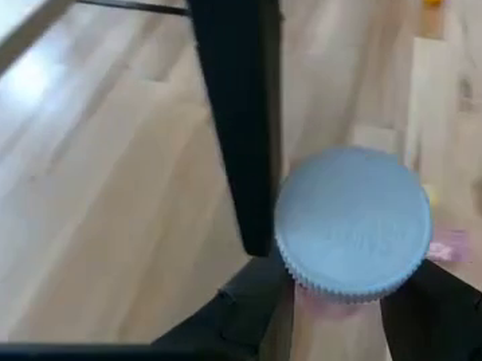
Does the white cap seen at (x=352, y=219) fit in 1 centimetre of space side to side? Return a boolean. False
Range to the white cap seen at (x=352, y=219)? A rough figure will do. Approx. 0.07 metres
